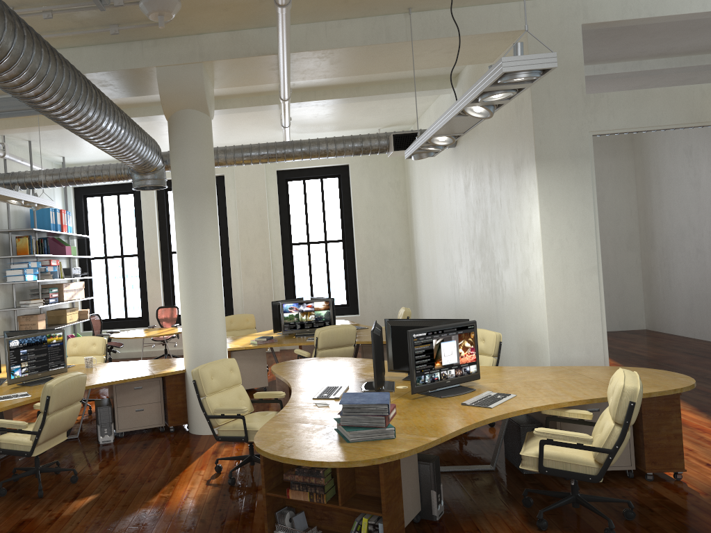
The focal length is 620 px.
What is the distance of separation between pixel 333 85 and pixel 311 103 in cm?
47

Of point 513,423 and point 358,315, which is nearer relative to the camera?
point 513,423

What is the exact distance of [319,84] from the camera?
8998 mm

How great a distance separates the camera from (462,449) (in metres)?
6.18

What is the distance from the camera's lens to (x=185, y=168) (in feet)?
22.2

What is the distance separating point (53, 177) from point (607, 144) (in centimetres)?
1120

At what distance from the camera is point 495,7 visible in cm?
684

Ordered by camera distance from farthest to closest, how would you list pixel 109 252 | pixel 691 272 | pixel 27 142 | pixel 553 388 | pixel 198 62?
pixel 109 252 > pixel 691 272 > pixel 27 142 > pixel 198 62 > pixel 553 388

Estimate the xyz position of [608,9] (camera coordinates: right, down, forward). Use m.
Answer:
(2.53, -2.64, 6.96)

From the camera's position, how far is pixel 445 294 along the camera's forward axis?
435 inches

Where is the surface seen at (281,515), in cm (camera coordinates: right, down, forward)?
(-49, 165, 408)

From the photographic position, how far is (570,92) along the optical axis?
6923 millimetres

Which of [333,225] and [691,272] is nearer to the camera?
[691,272]

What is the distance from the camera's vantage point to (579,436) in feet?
14.0

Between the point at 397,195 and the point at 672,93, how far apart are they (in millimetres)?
7092

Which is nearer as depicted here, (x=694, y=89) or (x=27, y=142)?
(x=694, y=89)

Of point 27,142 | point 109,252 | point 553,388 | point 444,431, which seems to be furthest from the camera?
point 109,252

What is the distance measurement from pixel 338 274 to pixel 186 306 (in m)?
14.9

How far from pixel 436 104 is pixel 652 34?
10.3 feet

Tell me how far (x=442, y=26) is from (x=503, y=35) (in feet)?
2.18

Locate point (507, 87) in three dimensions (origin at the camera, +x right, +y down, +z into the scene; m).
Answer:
(0.92, -1.11, 4.08)

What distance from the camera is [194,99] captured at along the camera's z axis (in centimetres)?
667

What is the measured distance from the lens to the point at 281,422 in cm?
443
